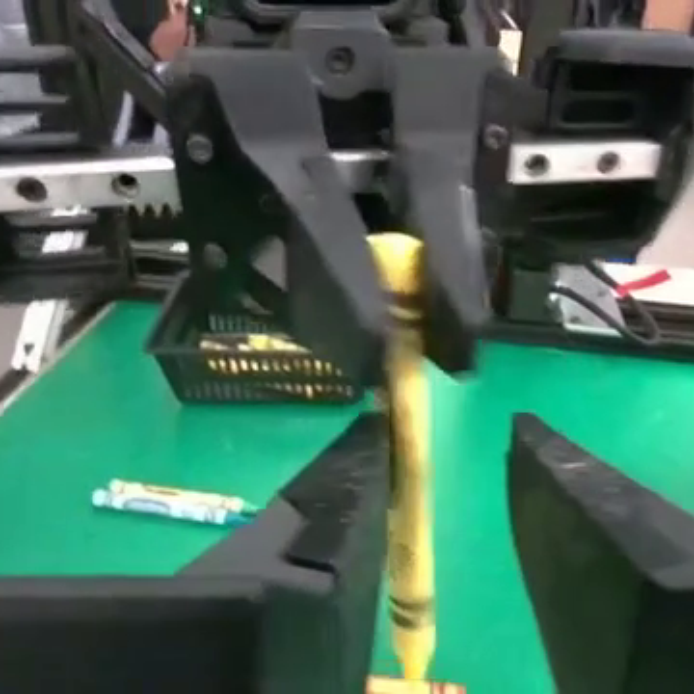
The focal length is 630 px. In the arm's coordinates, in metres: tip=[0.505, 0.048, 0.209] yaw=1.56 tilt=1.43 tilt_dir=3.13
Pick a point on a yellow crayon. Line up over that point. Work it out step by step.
Yellow crayon: at (396, 270)
Where the gripper would land: (460, 449)
Offset right in the picture ≈ -0.012 m
Offset up in the picture ≈ 0.007 m
Picture right, in the arm's axes = (cos(yaw), sin(yaw)) = (cos(1.56), sin(1.56)) = (0.011, 1.000)
Picture up, in the arm's axes = (-sin(yaw), cos(yaw)) = (-1.000, 0.011)
Move = offset right * picture right + offset up * picture up = -0.012 * (0.011, 1.000) + 0.007 * (-1.000, 0.011) = (-0.007, -0.012) m
Goal = tip + move = (0.505, 0.048) + (-0.007, -0.012) = (0.498, 0.036) m
Distance to move = sqrt((-0.007)^2 + (-0.012)^2) = 0.014 m
Already lined up (within 0.02 m)? 0.014 < 0.02, so yes
